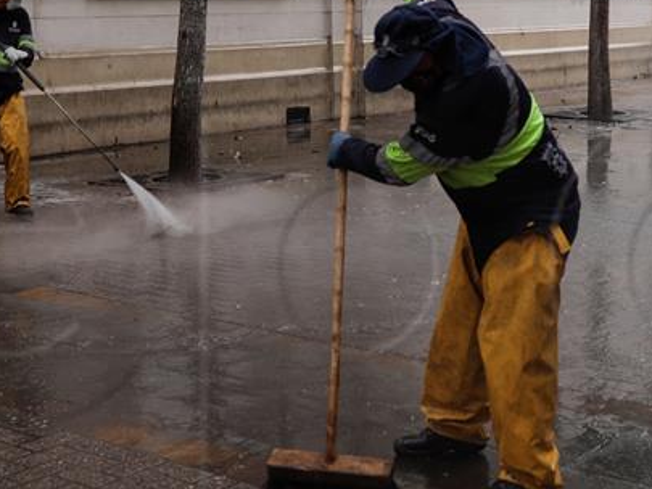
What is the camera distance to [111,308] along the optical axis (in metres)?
6.71

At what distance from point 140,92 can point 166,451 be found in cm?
898

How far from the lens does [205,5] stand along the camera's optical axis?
1075cm

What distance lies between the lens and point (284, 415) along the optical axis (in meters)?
5.02

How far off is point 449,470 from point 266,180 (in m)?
6.86

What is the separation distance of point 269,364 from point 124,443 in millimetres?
1108

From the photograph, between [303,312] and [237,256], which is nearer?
[303,312]

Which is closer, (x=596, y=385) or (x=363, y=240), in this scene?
(x=596, y=385)

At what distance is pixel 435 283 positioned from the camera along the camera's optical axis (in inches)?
285

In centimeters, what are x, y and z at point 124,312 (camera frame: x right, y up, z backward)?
(-104, -35, -662)

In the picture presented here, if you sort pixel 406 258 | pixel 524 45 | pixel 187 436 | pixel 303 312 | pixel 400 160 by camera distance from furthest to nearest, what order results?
pixel 524 45
pixel 406 258
pixel 303 312
pixel 187 436
pixel 400 160

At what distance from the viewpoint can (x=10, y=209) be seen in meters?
9.47

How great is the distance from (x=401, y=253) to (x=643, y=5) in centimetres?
1442

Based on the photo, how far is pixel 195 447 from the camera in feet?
15.3

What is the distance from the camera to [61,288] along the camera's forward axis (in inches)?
282

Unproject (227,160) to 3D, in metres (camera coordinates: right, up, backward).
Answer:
(-0.95, 0.82, -12.42)

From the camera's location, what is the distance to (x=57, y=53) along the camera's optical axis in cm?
1246

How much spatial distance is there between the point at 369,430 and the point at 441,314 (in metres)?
0.66

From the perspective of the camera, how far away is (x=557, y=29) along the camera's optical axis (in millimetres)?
19217

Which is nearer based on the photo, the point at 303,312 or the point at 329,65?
the point at 303,312

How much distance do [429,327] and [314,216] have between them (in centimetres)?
317

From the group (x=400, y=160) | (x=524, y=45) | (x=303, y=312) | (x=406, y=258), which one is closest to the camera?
(x=400, y=160)

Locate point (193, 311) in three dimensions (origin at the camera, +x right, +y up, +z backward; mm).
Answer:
(-684, -346, -6657)
